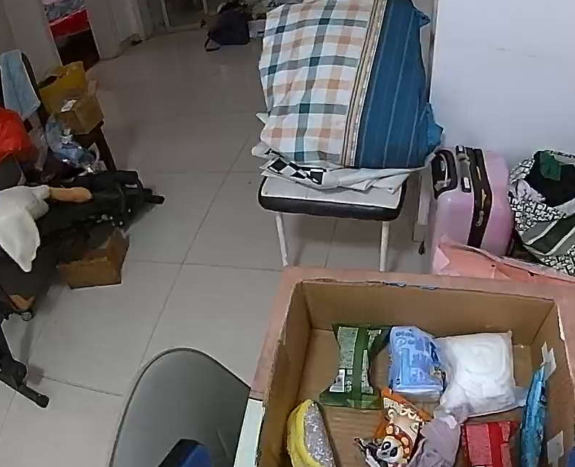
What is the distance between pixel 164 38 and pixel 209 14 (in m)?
0.493

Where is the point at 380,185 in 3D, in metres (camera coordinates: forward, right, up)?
(1.258, 0.263, 0.142)

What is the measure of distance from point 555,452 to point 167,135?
2.580m

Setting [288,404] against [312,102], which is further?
[312,102]

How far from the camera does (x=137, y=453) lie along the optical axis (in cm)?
42.6

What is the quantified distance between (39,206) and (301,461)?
1.447m

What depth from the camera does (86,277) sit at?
178.8cm

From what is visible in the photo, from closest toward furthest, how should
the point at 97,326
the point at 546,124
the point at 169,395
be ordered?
the point at 169,395 → the point at 546,124 → the point at 97,326

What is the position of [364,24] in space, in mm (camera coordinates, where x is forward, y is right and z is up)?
(1216, 196, 635)

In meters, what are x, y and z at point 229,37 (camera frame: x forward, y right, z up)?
(3.488, -0.552, 1.661)

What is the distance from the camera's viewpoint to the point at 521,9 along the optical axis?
0.971 metres

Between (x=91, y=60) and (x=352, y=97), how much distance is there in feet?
13.084

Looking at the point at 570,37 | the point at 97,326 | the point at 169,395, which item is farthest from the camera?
the point at 97,326

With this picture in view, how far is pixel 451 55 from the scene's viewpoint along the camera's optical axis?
1.143 m

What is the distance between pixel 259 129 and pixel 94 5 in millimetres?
2918

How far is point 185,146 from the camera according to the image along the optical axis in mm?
2449

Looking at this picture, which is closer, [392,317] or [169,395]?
[169,395]

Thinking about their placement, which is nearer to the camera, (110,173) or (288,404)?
(288,404)

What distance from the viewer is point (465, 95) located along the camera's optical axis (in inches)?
47.87

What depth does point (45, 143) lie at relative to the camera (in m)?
1.853

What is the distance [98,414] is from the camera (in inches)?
54.08

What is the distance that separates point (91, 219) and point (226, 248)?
62.7 cm

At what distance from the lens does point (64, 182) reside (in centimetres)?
175.2
